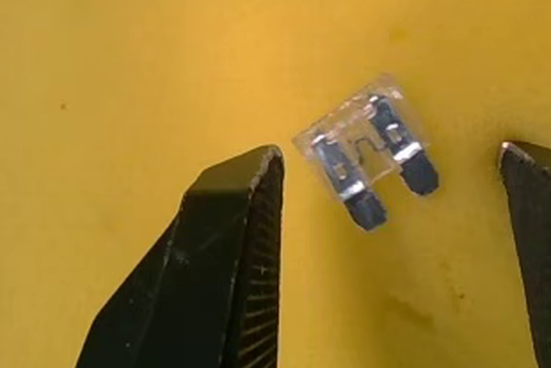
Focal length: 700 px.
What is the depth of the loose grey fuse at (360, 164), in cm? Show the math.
True size ~ 1.6 cm
Opposite edges: (329, 185), (414, 131)
Apparent size = sqrt((414 - 329)**2 + (185 - 131)**2) = 101 px
Distance from the camera = focal length * true size / apparent size = 700 * 1.6 / 101 = 11.1 cm
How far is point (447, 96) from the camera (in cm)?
10.5
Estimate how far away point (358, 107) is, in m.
0.11
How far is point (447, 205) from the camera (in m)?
0.10
